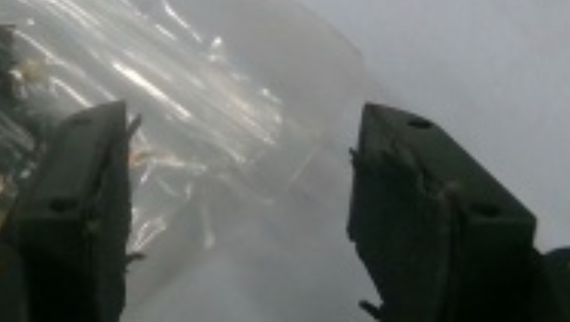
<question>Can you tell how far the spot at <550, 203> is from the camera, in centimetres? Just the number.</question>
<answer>17.1</answer>
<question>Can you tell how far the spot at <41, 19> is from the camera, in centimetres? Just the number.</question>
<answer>16.4</answer>
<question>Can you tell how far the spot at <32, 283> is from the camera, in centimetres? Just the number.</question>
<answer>7.3</answer>
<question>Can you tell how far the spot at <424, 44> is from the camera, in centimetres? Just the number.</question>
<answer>18.0</answer>
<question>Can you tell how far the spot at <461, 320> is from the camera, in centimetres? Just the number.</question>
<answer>7.8</answer>
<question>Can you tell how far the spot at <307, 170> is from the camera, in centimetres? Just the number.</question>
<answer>16.4</answer>
